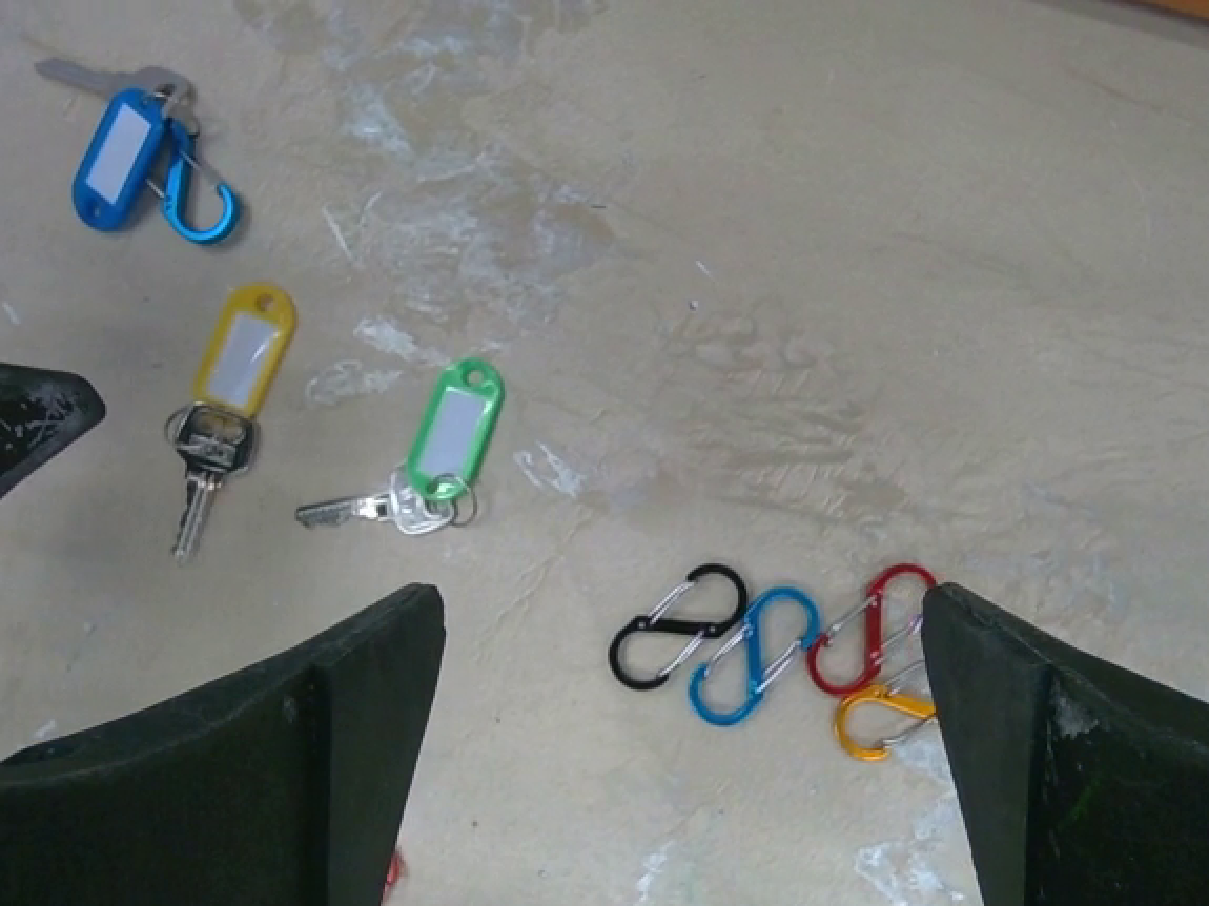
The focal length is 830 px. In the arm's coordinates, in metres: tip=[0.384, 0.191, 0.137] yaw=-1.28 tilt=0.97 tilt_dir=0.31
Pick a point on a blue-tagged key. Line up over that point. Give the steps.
Blue-tagged key: at (118, 158)
Going straight down, the gripper lands at: (693, 593)
Gap right in the image ≈ -0.189 m
Gap up in the image ≈ 0.143 m
Image right, in the arm's axes = (cos(yaw), sin(yaw)) = (cos(-1.28), sin(-1.28)) = (0.287, -0.958)
Image up, in the arm's axes = (-sin(yaw), cos(yaw)) = (0.958, 0.287)
Move = gap right × image right + gap up × image up = -0.189 × (0.287, -0.958) + 0.143 × (0.958, 0.287) = (0.083, 0.222) m
Goal = tip + move = (0.384, 0.191) + (0.083, 0.222) = (0.467, 0.413) m
Length of the move = √(0.083² + 0.222²) = 0.237 m
Lined up to begin with (within 0.02 m)? 0.237 ≥ 0.02, so no
